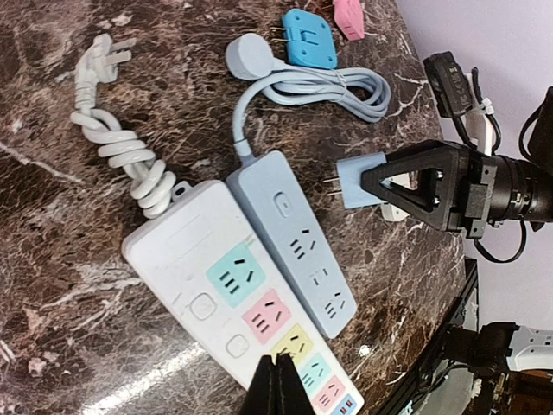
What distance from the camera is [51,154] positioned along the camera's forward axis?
0.502ft

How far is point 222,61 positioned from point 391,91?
9.81 inches

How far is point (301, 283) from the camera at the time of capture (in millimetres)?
229

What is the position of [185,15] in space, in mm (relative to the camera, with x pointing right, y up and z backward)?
(-69, 158, -201)

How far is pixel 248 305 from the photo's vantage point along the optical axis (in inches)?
7.82

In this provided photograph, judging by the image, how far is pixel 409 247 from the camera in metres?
0.373

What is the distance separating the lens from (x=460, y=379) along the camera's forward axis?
22.25 inches

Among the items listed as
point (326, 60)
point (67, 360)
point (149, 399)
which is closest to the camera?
point (67, 360)

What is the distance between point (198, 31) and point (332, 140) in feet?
0.538

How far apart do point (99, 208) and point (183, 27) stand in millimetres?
154

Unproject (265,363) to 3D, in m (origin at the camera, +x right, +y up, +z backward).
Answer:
(-0.001, -0.048, -0.083)

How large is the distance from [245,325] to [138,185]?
0.389 ft

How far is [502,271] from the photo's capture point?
52.1 centimetres

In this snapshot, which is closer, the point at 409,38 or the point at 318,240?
the point at 318,240

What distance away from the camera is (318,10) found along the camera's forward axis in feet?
0.936

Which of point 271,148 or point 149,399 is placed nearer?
point 149,399

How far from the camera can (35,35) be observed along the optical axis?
138mm
